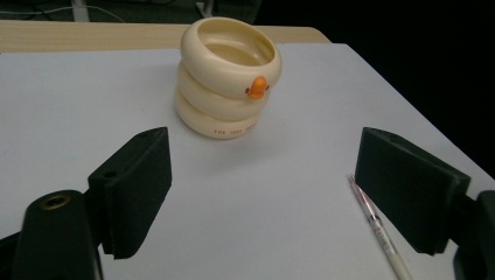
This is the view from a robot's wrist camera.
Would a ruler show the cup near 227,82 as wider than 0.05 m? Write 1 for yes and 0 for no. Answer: 1
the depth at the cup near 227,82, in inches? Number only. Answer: 8.7
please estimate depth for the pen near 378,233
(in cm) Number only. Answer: 27.4
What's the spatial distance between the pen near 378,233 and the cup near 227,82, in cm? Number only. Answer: 22.9
